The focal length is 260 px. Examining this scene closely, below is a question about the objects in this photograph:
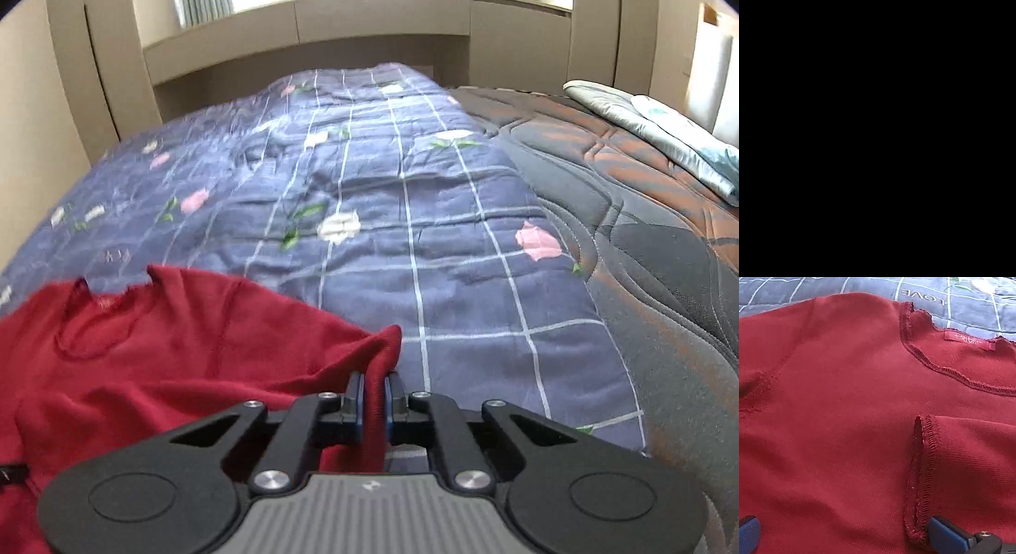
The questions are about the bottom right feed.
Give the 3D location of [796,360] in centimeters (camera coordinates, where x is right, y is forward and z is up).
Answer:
(-7.0, 22.0, 5.1)

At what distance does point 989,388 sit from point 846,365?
126mm

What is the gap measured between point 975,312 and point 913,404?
20.8 centimetres

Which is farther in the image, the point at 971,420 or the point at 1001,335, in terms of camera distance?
the point at 1001,335

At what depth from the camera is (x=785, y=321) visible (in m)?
0.25

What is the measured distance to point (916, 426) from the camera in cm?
17.7

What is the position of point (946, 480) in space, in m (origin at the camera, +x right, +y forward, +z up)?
(0.044, 0.157, -0.039)

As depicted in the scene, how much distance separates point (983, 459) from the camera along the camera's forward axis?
160mm

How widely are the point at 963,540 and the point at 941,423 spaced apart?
8.8 cm

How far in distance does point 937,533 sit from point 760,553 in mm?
102

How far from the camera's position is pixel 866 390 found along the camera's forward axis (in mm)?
205

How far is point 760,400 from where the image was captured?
0.626ft

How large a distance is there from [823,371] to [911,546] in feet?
0.49

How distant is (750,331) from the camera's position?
23.3cm

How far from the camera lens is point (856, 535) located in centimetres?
14.0

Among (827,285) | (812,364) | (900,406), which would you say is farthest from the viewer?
(827,285)

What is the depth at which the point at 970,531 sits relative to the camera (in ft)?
0.47

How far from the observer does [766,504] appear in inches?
5.74

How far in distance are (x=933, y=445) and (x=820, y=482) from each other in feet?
0.25

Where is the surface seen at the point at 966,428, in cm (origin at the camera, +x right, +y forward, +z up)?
(6.1, 17.3, -0.7)

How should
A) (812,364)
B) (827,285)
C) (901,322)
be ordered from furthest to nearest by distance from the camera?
(827,285), (901,322), (812,364)

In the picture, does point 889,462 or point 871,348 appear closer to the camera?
point 889,462

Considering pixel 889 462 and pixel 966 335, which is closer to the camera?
pixel 889 462
